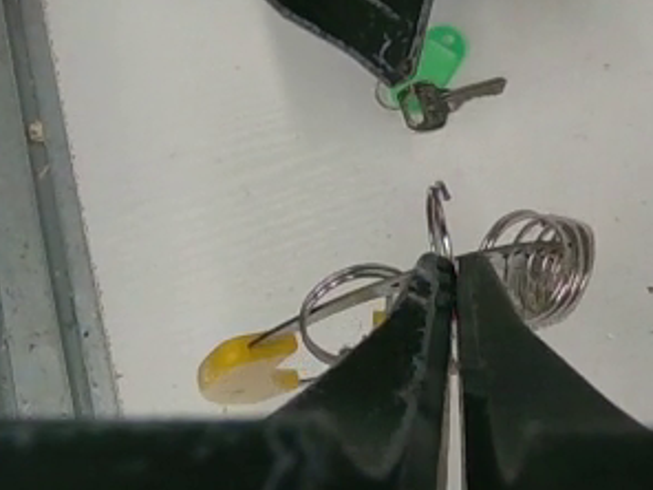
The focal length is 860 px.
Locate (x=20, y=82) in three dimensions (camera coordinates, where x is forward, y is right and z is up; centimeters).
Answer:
(42.1, -14.1, 7.6)

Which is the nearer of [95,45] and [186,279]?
[186,279]

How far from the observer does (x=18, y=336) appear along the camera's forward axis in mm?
391

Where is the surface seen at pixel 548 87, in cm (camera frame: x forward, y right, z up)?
(39.7, 10.6, 7.5)

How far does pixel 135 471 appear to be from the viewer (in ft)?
0.12

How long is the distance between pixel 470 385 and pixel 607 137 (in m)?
0.33

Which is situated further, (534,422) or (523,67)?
(523,67)

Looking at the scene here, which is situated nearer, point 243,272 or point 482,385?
point 482,385

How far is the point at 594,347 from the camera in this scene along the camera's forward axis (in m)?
0.37

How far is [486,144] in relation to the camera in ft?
1.29

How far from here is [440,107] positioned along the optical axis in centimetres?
39.6

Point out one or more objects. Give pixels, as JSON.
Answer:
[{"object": "yellow tag", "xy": [241, 367]}, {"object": "keyring", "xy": [539, 263]}]

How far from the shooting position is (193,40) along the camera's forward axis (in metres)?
0.42

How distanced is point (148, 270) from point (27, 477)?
0.36m

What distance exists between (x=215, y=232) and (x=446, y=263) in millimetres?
264

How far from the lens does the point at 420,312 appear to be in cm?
11.2

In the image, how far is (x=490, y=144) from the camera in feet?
1.29
